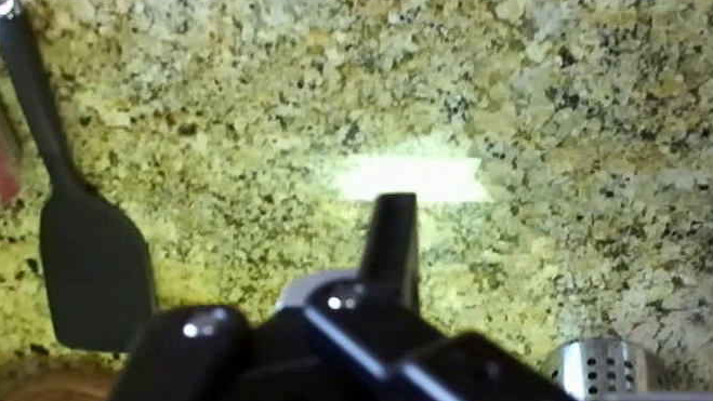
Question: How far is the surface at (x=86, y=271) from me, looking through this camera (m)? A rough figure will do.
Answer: 0.74 m.

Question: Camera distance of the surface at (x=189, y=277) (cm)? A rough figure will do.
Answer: 73 cm.

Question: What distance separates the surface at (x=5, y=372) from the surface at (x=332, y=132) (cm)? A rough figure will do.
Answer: 46 cm.

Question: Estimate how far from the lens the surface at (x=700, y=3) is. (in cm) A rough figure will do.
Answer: 49 cm.

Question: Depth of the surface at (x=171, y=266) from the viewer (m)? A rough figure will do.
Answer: 0.73 m.

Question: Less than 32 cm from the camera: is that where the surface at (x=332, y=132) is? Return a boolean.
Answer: False

